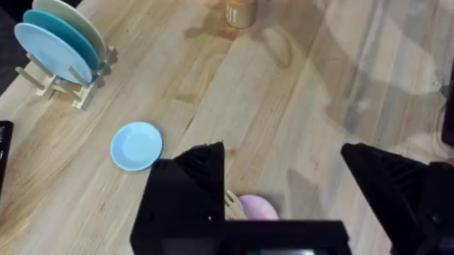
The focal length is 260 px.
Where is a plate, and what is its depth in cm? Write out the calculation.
Position in the image: (136, 144)
Edges: (117, 165), (155, 127)
Apparent size = sqrt((155 - 117)**2 + (165 - 127)**2) = 54 px
Actual size ~ 7.9 cm
Distance from the camera = focal length * actual size / apparent size = 260 * 7.9 / 54 = 38.0 cm
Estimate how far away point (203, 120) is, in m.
0.42
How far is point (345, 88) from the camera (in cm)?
44.7
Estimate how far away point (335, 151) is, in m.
0.41
